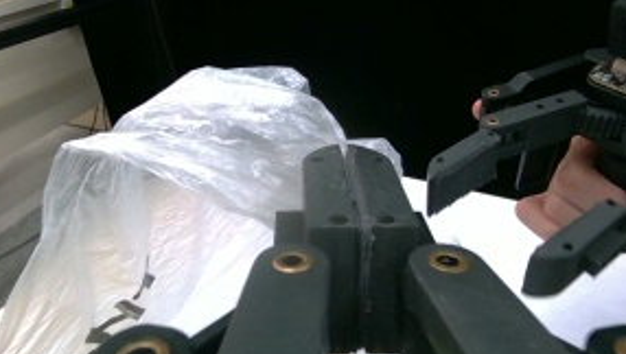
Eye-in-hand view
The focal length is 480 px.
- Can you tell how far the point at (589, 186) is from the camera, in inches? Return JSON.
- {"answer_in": 9.3}
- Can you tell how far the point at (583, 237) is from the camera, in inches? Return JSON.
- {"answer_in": 6.9}
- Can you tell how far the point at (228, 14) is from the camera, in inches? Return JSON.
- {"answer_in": 58.0}
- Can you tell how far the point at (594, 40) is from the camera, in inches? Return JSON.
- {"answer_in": 43.0}
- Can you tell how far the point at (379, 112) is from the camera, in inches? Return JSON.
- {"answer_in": 56.3}
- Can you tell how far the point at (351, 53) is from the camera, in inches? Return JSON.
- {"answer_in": 53.9}
